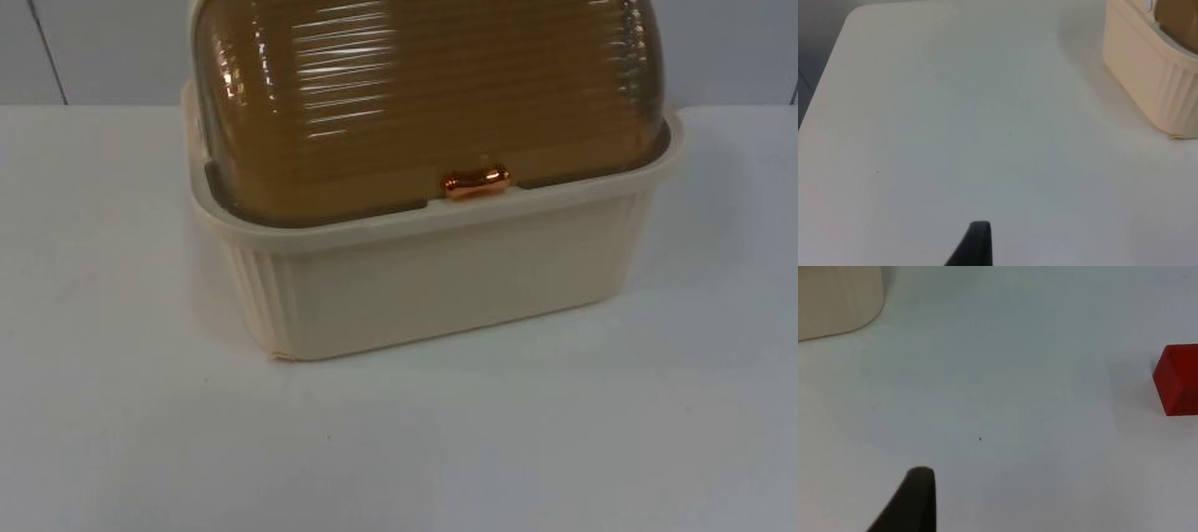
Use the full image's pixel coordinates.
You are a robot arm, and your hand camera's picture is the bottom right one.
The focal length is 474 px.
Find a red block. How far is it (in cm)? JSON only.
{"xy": [1182, 379], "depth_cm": 43.3}
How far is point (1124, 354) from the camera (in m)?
0.51
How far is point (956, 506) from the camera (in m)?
0.41
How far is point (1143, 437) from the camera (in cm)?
44.5
